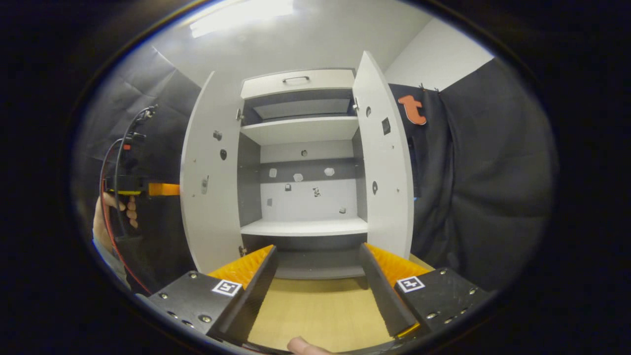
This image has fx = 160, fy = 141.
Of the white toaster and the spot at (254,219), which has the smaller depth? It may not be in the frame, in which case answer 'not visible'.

not visible

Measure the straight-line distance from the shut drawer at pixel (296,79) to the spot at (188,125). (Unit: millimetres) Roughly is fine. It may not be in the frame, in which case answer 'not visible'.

484 mm

